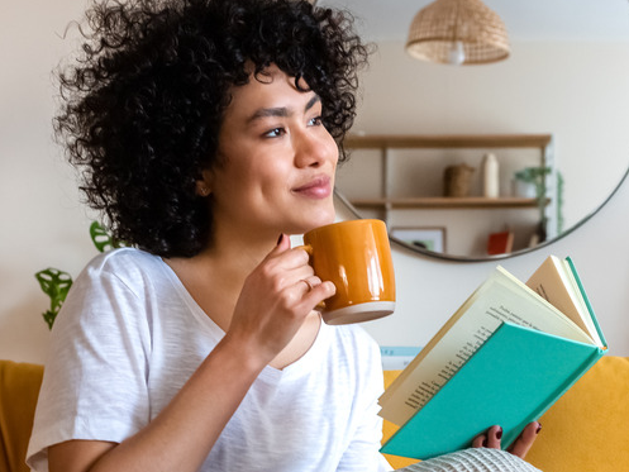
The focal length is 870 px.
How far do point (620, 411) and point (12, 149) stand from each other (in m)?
1.55

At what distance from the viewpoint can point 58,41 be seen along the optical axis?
2.17 m

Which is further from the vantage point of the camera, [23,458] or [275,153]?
[23,458]

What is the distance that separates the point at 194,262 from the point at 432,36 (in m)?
1.02

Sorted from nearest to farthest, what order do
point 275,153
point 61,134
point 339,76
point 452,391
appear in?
point 452,391
point 275,153
point 339,76
point 61,134

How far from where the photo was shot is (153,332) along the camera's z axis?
114 cm

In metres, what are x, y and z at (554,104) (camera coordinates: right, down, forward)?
(0.56, -0.31, 2.01)

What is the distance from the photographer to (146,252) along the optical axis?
1.27 metres

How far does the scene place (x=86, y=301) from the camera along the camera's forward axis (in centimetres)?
110

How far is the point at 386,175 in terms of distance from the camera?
2043 millimetres

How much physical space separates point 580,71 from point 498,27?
0.72ft

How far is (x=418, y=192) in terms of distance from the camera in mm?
2031

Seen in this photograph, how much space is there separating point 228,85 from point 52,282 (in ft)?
3.19

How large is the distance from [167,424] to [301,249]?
0.25m

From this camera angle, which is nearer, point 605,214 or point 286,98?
point 286,98

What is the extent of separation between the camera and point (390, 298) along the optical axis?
1.01 metres

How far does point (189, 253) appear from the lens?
1288 mm

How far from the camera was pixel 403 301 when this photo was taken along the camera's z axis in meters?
2.07

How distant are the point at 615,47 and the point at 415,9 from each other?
0.48m

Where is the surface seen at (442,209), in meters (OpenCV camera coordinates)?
(0.30, -0.06, 2.02)

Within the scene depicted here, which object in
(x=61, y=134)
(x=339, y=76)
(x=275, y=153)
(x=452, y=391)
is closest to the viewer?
(x=452, y=391)

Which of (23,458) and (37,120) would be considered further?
(37,120)

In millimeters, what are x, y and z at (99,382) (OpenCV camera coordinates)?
(-253, 173, 1029)
